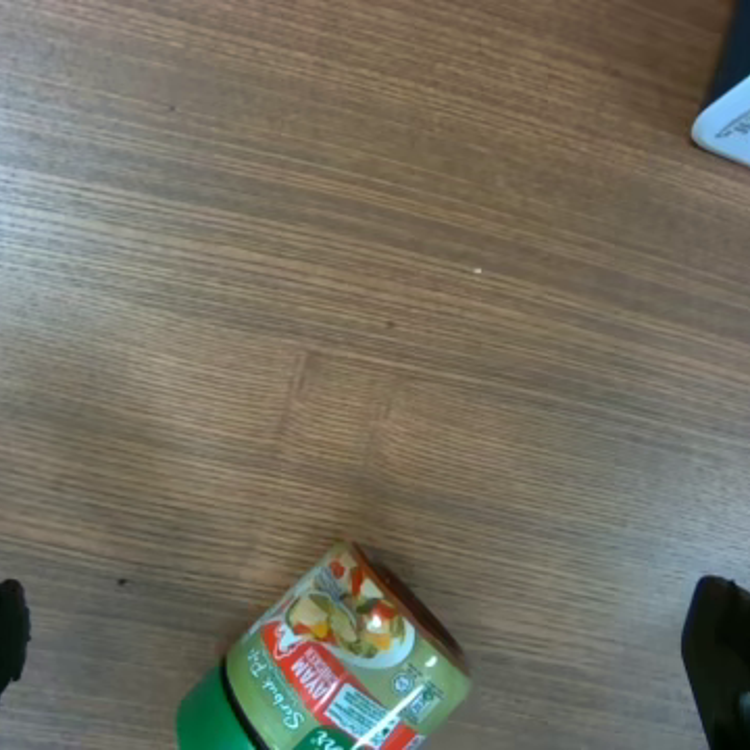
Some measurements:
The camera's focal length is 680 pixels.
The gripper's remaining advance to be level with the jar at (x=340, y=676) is 2.9 in.
